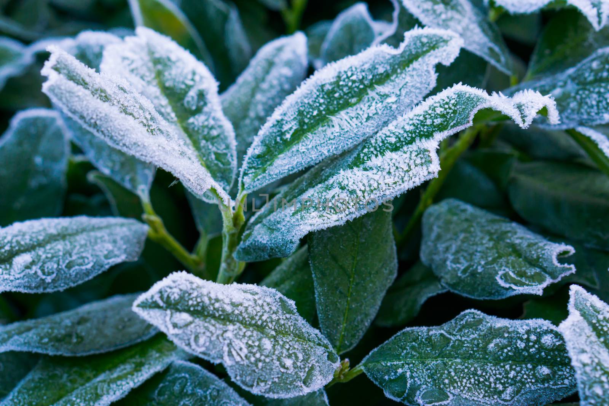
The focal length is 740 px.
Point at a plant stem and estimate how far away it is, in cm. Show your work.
Position in the image: (438, 182)
Opposite edges: (397, 246), (474, 126)
Span in pixels = √((474 - 397)² + (246 - 126)²) = 143 px
True span ≈ 4.6 cm
Distance from the camera = focal length × true span / span in pixels = 740 × 4.6 / 143 = 23.8 cm
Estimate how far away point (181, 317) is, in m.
0.164
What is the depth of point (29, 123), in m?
0.254
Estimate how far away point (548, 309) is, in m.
0.207
